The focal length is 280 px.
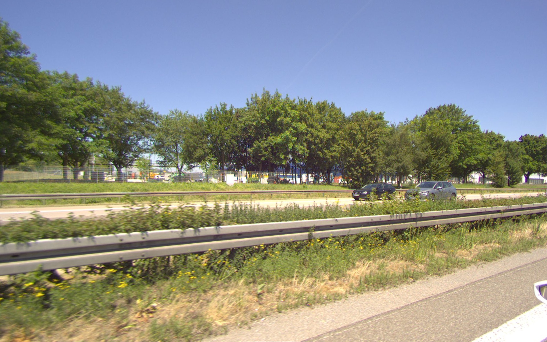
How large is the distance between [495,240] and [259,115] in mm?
36763

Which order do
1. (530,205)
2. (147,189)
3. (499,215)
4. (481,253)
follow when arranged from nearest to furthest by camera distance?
(481,253) → (499,215) → (530,205) → (147,189)

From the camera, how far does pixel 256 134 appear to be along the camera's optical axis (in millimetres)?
41748

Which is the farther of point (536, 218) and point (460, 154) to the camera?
point (460, 154)

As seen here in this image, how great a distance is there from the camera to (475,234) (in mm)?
6474

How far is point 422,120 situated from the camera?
60442mm

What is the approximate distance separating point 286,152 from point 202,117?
57.7ft

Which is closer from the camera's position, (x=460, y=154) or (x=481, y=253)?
(x=481, y=253)

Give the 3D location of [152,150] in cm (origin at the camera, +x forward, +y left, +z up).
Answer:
(4838, 2123, 381)

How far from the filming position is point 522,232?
23.6ft

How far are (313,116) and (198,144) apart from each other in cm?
1848

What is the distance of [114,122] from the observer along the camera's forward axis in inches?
1681

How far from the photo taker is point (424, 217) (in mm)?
6117

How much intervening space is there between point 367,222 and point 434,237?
1.73 meters

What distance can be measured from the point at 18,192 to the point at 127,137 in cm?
3183

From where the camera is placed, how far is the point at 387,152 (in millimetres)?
40965

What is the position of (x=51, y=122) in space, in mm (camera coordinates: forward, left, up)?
(32333, 25848, 5595)

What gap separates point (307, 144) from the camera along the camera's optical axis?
44.4 meters

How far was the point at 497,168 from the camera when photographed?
179 feet

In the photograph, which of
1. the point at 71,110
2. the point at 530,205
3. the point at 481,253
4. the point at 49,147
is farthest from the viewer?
the point at 71,110

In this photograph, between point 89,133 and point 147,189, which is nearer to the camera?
point 147,189

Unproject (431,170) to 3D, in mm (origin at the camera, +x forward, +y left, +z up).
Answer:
(44061, -24495, 424)

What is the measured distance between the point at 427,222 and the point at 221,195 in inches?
817
